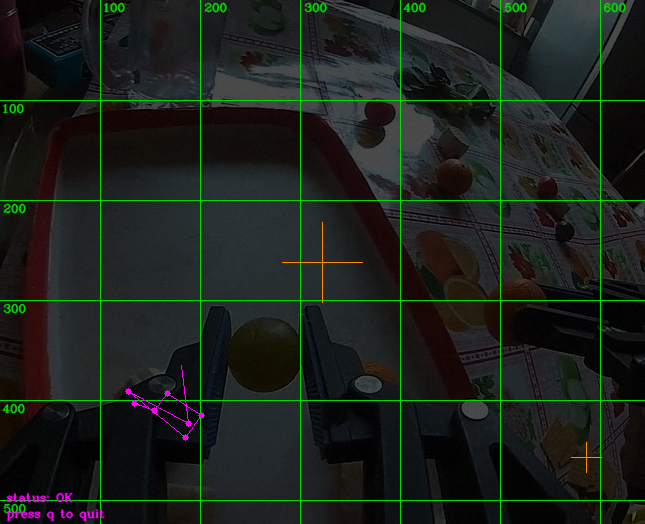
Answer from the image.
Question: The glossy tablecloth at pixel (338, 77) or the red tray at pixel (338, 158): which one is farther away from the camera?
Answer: The glossy tablecloth is further away.

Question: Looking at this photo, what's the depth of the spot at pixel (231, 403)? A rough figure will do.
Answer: 6 inches.

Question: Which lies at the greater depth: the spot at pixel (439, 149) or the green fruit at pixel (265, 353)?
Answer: The spot at pixel (439, 149) lies farther out.

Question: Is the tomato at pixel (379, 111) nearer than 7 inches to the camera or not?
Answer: No

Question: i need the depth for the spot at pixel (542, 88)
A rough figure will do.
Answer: 56 inches from the camera.

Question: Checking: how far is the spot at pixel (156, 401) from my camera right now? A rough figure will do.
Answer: The depth is 3 inches.

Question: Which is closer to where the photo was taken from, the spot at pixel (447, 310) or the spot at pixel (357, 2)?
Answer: The spot at pixel (447, 310) is the nearer one.

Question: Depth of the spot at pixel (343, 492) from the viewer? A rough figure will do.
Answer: Roughly 6 inches.

